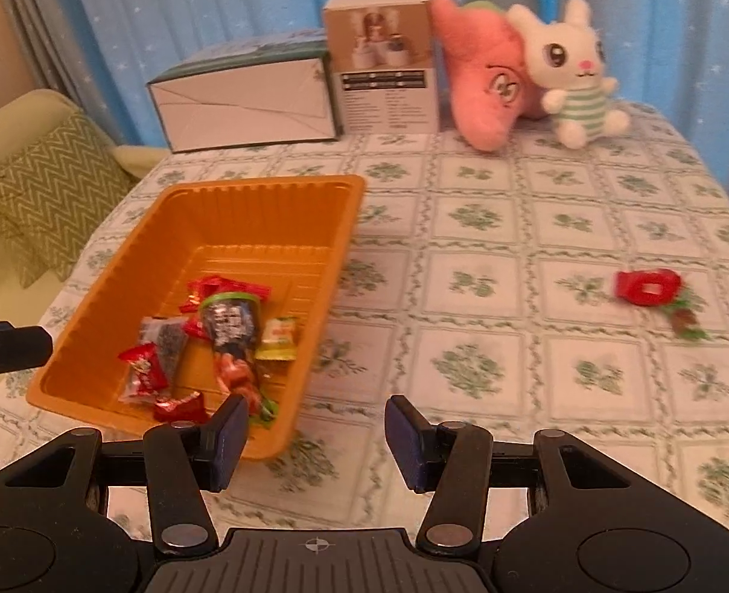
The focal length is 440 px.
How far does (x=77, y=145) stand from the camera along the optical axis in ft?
3.397

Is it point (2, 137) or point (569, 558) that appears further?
point (2, 137)

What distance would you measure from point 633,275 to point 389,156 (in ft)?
1.068

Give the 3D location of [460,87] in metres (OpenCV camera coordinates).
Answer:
(0.127, -0.263, 0.523)

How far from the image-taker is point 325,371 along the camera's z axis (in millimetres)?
333

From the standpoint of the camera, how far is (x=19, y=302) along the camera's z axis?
0.956 metres

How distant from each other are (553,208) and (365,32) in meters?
0.307

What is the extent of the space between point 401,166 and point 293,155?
0.495 ft

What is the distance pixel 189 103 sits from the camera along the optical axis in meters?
0.573

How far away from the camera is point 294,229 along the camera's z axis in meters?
0.427

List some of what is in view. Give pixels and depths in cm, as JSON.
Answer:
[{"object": "printed cloth", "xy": [528, 266], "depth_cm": 38.1}, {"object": "rabbit toy", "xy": [573, 73], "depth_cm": 45.2}]

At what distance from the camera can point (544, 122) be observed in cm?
56.8

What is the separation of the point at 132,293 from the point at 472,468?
36.8cm

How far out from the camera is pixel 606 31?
0.556 m

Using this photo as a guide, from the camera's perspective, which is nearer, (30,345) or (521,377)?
(30,345)

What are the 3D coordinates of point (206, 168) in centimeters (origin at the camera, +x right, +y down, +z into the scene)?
(-21.7, -18.0, 58.5)

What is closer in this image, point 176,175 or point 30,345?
point 30,345

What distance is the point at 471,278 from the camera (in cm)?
37.8
